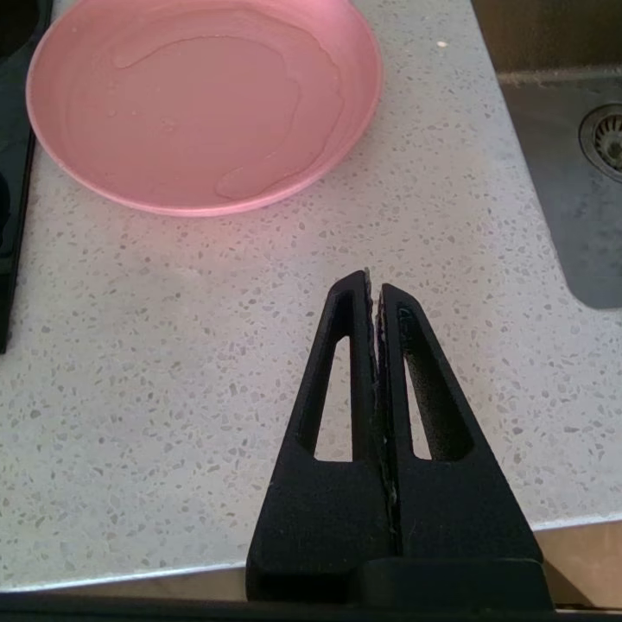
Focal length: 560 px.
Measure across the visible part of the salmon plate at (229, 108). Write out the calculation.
Real size ~ 19.6 cm
Opposite edges: (27, 108), (376, 108)
Apparent size = 376 - 27 = 349 px
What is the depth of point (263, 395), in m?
0.276
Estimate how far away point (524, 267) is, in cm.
30.9
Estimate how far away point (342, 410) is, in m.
0.272
